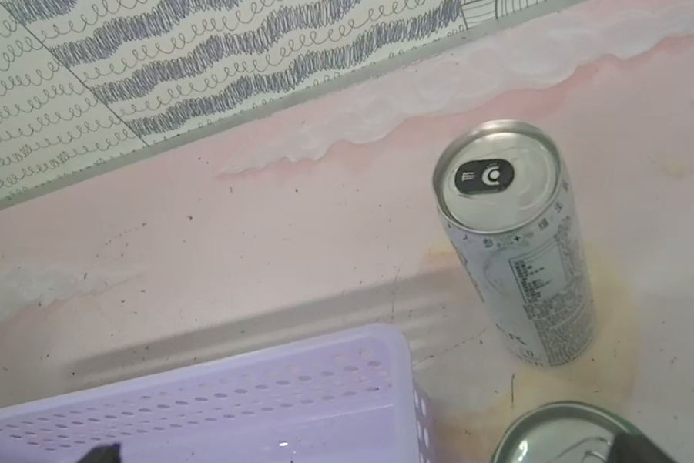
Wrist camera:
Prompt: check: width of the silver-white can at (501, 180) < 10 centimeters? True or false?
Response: true

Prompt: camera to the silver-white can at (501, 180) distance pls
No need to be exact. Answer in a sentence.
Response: The estimated depth of the silver-white can at (501, 180) from the camera is 21 centimeters.

